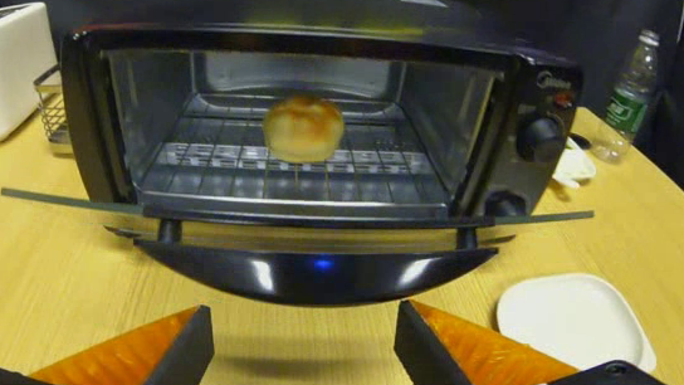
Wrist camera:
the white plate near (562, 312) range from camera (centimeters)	22.2
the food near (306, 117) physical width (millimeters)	58
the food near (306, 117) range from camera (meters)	0.293
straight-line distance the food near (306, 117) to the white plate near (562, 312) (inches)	10.0
